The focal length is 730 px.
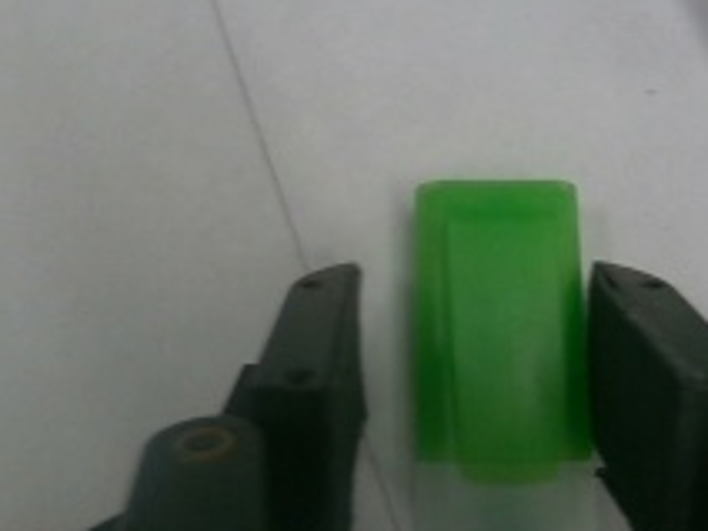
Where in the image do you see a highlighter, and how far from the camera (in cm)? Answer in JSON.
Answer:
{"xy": [499, 385], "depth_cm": 9.5}

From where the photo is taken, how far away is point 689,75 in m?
0.12

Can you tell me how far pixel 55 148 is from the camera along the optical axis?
122 millimetres

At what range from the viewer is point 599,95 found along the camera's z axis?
117mm

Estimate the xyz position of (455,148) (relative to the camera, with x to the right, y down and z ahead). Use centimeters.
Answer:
(1.7, -1.9, 11.7)

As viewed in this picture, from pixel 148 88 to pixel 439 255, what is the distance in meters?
0.06

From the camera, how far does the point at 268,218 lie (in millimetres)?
116

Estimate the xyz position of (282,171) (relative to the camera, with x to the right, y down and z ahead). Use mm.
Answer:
(-11, -15, 118)

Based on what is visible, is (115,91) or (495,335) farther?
(115,91)

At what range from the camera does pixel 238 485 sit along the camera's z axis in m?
0.06

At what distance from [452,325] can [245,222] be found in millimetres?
38

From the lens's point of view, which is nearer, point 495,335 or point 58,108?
point 495,335

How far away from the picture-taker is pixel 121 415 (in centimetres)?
11.1

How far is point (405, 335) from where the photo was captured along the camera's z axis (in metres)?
0.11

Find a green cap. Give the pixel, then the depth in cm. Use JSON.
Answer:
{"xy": [499, 328], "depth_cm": 9.7}

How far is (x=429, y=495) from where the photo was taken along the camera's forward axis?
0.09 metres

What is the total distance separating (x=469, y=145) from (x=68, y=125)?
0.214 ft

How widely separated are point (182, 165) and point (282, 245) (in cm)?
2.1
